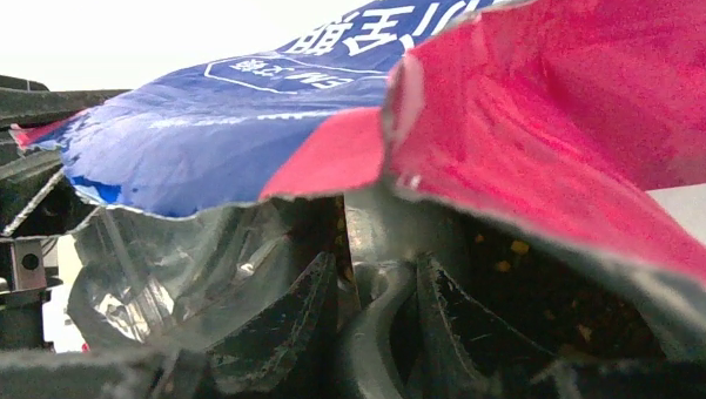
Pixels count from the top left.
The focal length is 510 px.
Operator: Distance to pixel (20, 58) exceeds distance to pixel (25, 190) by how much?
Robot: 15.5 in
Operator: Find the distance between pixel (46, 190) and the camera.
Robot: 6.6 in
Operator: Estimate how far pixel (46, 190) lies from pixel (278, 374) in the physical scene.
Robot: 5.5 in
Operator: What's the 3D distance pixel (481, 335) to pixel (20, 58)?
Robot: 25.0 in
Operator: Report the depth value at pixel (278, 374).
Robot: 2.5 in
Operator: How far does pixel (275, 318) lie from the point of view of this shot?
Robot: 3.7 in
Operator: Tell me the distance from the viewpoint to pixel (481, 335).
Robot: 3.3 in
